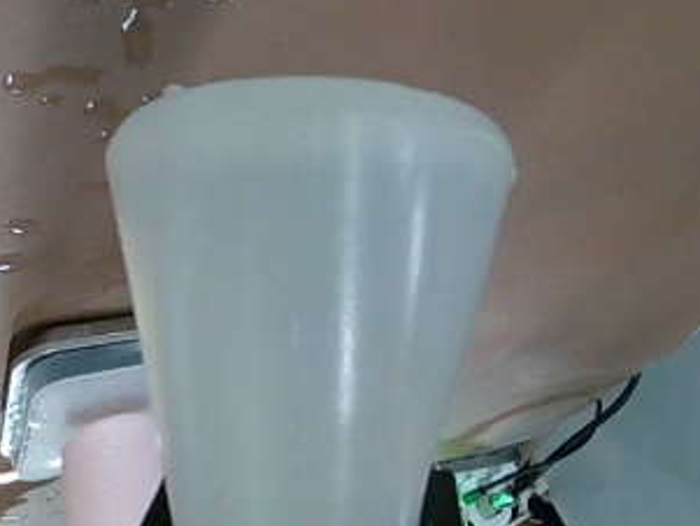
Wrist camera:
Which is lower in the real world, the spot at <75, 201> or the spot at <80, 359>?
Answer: the spot at <75, 201>
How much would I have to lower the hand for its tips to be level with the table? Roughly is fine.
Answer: around 193 millimetres
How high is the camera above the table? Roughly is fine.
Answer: around 227 millimetres
